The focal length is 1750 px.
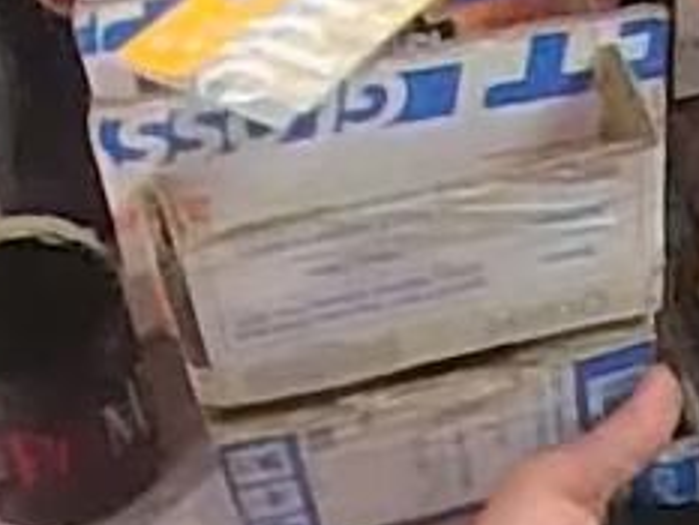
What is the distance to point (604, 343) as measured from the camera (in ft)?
1.916

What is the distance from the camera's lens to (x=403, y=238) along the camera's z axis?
0.527 m

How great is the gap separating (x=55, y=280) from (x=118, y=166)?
18.5cm

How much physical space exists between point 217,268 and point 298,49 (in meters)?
0.085

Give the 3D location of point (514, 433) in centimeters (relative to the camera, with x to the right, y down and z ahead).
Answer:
(5.7, 5.9, 60.1)

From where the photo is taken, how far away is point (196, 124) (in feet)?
1.848

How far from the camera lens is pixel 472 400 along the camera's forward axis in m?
0.584

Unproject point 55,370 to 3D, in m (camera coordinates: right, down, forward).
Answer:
(-0.120, 0.045, 0.729)

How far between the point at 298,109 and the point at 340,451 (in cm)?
12.3

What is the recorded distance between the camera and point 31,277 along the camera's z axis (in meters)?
0.748

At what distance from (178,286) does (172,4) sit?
114 mm

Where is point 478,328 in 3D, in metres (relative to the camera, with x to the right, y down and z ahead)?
(0.042, 0.022, 0.569)

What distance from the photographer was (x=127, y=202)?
22.51 inches

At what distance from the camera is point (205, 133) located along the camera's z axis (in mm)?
566

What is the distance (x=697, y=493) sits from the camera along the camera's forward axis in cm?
67.1

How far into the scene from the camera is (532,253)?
1.792ft

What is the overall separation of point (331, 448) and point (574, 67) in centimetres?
15.1
